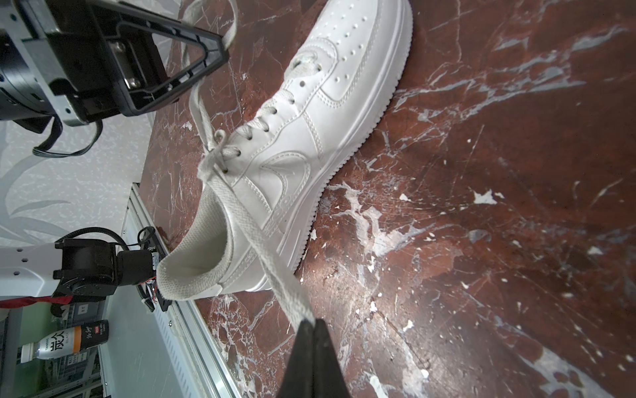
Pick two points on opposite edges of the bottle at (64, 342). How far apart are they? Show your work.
Actual size ≈ 6.5 cm
Edges: (61, 330), (67, 354)
Size in the image = √((67 - 61)² + (354 - 330)²) = 25 px
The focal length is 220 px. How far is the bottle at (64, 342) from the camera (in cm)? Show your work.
Distance from the camera = focal length · actual size / size in the image = 220 · 6.5 / 25 = 57.2 cm
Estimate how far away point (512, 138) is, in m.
0.139
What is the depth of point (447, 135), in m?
0.162
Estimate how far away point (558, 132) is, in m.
0.127
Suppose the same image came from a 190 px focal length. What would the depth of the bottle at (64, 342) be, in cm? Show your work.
Distance from the camera = focal length · actual size / size in the image = 190 · 6.5 / 25 = 49.4 cm
